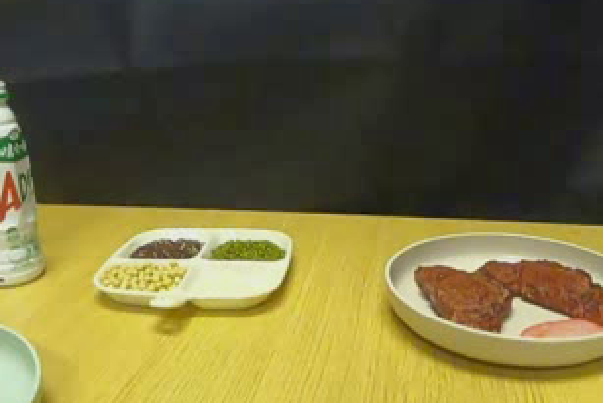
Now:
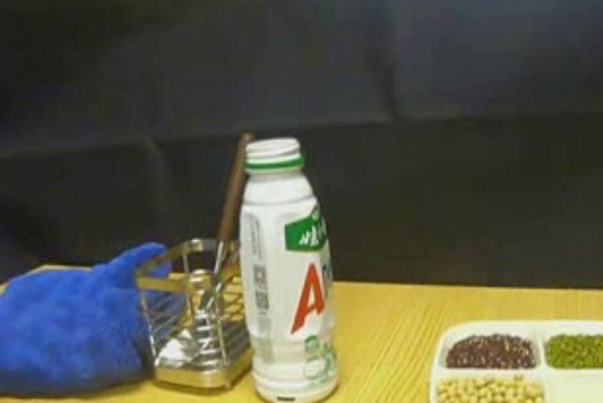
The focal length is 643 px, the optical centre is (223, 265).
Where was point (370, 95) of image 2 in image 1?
[109, 50]
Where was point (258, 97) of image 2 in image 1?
[25, 52]
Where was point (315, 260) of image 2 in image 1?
[12, 169]
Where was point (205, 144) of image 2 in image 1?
out of view
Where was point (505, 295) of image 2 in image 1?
[213, 215]
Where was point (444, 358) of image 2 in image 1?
[126, 252]
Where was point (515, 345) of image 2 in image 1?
[189, 244]
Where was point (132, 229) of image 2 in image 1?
out of view
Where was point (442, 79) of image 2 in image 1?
[165, 38]
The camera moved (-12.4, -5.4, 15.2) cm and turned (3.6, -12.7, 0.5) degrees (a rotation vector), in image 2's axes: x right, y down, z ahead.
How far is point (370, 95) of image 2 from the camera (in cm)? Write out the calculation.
Same point in image 1: (109, 50)
Lens distortion: too large to triangulate
Estimated depth ~ 62.2 cm
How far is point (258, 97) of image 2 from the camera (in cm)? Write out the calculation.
Same point in image 1: (25, 52)
Lens distortion: too large to triangulate
Estimated depth ~ 68.5 cm
